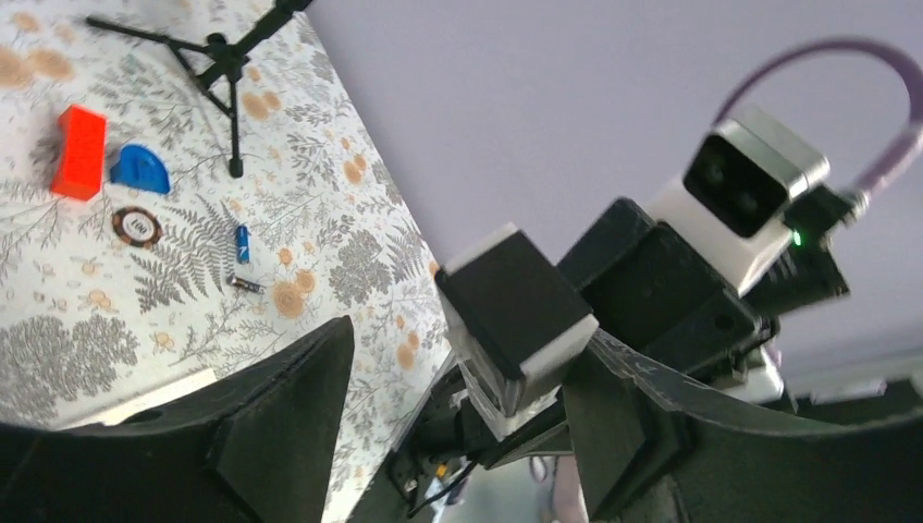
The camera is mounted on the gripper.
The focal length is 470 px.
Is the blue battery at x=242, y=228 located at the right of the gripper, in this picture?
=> No
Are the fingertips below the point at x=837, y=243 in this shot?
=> Yes.
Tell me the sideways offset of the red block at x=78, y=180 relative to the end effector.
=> Best guess: 12.1 inches left.
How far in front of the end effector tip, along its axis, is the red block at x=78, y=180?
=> Around 8.2 inches forward.
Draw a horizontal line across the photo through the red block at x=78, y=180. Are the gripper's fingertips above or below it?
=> In the photo, the gripper's fingertips are below the red block at x=78, y=180.
